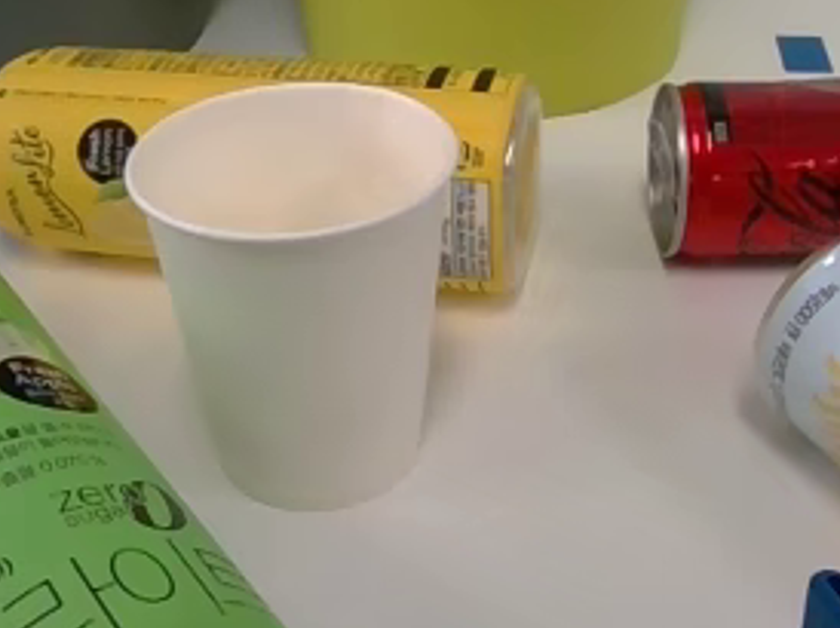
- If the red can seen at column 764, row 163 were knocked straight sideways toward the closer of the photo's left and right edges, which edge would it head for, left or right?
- right
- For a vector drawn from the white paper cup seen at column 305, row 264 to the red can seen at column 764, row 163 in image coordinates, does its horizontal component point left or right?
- right
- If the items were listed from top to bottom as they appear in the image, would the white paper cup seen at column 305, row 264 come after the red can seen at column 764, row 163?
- yes
